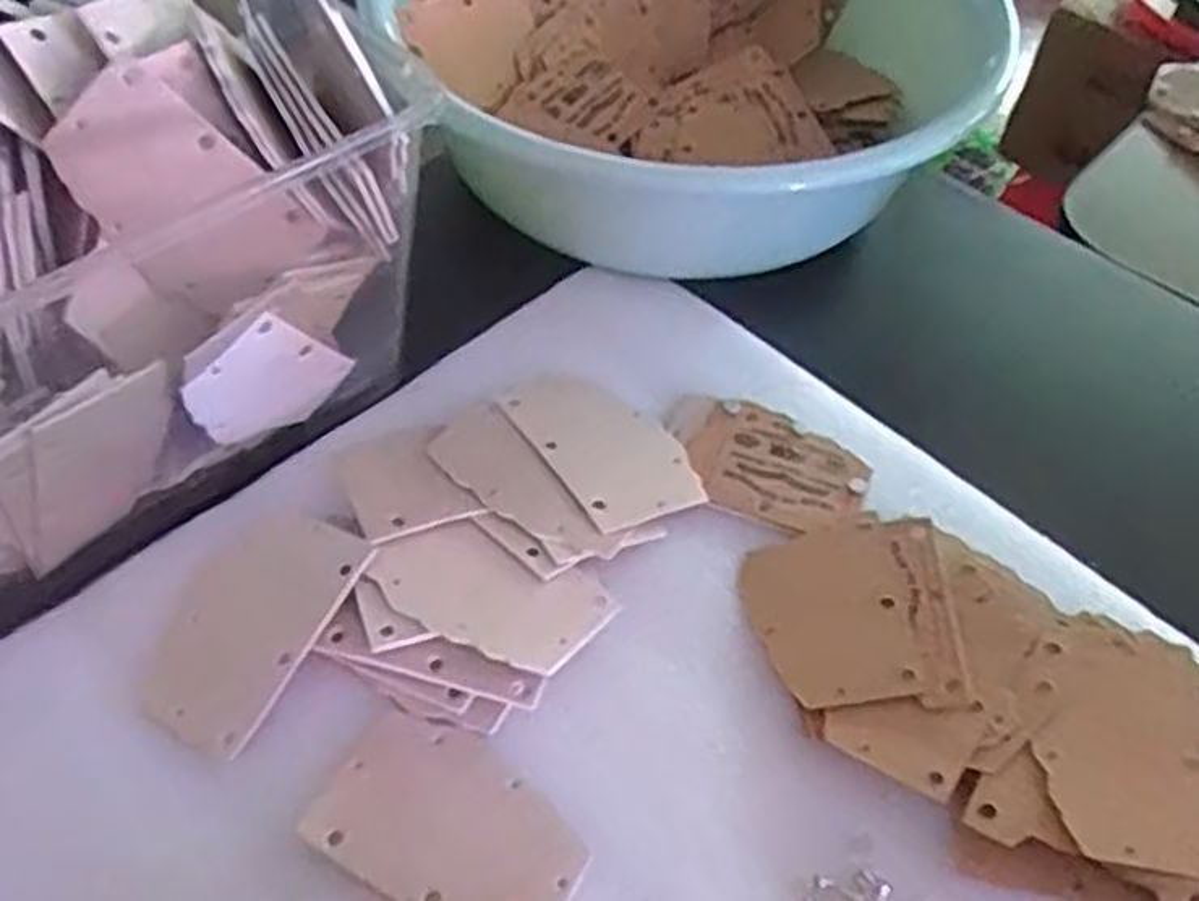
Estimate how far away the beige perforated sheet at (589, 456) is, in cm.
42.9
